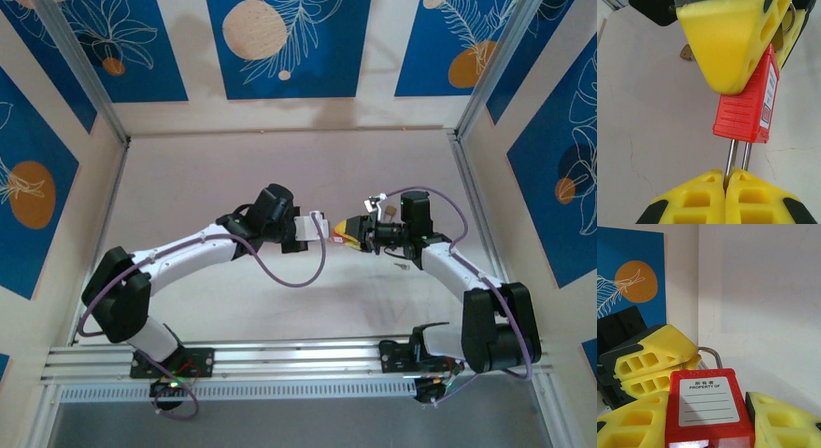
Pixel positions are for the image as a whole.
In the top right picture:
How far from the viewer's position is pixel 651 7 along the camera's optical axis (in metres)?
0.145

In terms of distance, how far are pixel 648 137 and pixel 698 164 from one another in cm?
11.7

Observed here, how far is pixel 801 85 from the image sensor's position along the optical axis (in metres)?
0.243

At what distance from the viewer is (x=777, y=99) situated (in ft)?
0.828

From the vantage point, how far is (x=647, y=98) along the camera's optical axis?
14.98 inches

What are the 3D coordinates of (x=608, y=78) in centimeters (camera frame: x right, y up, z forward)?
(-24.9, 8.3, 47.2)

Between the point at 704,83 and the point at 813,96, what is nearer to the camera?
the point at 813,96

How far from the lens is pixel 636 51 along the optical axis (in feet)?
1.506

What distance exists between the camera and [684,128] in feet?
1.019

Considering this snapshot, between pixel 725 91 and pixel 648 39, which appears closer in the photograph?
pixel 725 91

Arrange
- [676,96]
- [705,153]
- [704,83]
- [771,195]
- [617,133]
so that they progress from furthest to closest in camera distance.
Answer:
[617,133], [676,96], [704,83], [705,153], [771,195]

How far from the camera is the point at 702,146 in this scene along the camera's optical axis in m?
0.283

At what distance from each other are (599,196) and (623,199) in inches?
2.39

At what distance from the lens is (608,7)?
0.631 m

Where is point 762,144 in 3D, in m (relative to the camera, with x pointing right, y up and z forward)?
(0.072, -0.043, 0.241)

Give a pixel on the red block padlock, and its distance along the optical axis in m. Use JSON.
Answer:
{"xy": [745, 110], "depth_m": 0.078}

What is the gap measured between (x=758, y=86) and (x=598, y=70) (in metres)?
0.545

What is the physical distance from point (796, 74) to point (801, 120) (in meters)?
0.068
